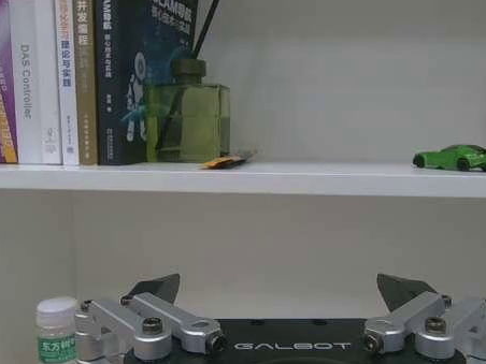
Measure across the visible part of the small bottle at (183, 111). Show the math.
Actual span ≈ 9.4 cm
Opposite edges: (146, 111), (229, 111)
Span in pixels = 229 − 146 = 83 px
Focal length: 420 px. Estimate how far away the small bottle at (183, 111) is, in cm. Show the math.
Distance from the camera = focal length × actual span / span in pixels = 420 × 9.4 / 83 = 47.6 cm
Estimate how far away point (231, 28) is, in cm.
58.2
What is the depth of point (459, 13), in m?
0.551
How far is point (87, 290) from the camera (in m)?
0.650
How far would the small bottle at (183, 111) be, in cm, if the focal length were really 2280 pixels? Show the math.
Distance from the camera = focal length × actual span / span in pixels = 2280 × 9.4 / 83 = 258.2 cm
